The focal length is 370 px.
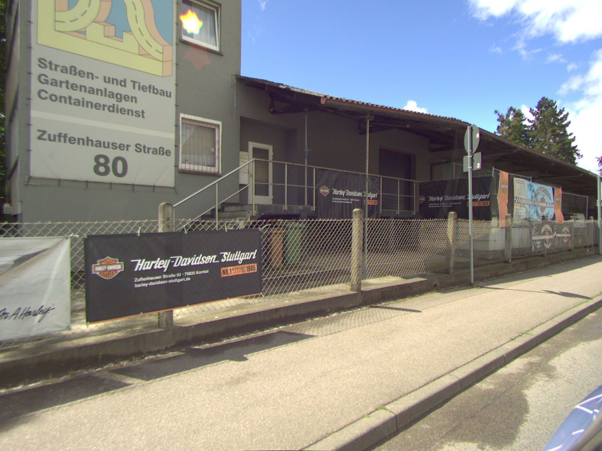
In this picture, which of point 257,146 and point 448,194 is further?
point 448,194

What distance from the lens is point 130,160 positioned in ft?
28.0

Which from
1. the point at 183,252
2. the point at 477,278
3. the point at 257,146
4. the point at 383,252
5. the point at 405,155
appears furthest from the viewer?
the point at 405,155

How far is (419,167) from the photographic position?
16698mm

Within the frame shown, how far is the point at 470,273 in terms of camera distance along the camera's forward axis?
8.36 meters

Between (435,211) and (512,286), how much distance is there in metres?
5.80

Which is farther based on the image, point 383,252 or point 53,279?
point 383,252

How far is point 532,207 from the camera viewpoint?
45.9 ft

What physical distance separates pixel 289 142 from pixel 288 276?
19.4 ft

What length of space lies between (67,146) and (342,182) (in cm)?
695

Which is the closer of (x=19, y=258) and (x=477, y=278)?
(x=19, y=258)

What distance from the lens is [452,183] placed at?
12558mm

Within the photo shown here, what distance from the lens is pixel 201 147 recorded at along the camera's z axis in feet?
32.7

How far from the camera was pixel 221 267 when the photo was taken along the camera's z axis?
4248 mm

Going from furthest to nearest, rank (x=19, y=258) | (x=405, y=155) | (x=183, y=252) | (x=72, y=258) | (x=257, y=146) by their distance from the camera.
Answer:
(x=405, y=155)
(x=257, y=146)
(x=183, y=252)
(x=72, y=258)
(x=19, y=258)

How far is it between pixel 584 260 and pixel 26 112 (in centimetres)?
1661

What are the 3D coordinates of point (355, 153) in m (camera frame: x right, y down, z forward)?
(2.00, -2.57, 13.83)

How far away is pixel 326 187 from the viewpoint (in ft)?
34.4

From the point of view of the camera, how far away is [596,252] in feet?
52.3

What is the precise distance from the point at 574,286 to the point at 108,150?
411 inches

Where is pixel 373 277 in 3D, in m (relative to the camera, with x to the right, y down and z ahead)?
(1.45, 1.01, 7.61)

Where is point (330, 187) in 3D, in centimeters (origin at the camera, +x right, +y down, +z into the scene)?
(83, -103, 1058)

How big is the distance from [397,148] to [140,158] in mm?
10707
